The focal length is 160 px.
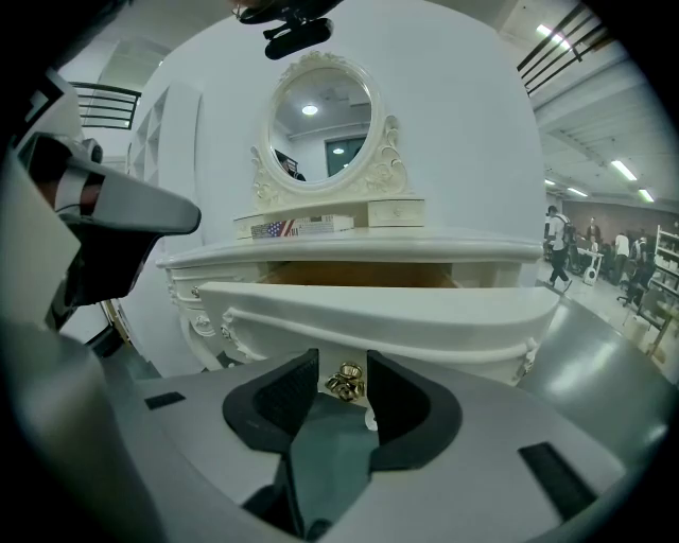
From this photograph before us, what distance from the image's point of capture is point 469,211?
1.593 feet

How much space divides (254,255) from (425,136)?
26.76 inches

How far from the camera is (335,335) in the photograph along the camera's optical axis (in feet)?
0.355

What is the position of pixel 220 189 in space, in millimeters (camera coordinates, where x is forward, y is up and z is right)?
(689, 454, -661)

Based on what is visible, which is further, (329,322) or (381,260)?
(381,260)

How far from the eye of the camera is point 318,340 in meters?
0.113

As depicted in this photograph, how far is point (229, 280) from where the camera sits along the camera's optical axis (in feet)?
1.014

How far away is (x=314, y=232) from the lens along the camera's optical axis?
0.334 m

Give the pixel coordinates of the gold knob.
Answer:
(345, 381)

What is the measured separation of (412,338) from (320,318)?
0.064 m

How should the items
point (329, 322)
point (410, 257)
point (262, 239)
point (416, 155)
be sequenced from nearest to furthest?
1. point (329, 322)
2. point (410, 257)
3. point (262, 239)
4. point (416, 155)

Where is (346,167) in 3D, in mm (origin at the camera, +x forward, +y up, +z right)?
(521, 385, 17)

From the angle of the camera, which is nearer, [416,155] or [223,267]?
[223,267]

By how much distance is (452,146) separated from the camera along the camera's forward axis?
428mm

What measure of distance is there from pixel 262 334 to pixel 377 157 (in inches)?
24.38

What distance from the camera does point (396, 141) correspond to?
1.505 ft

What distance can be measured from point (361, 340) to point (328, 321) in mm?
26

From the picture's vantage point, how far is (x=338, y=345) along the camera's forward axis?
109mm
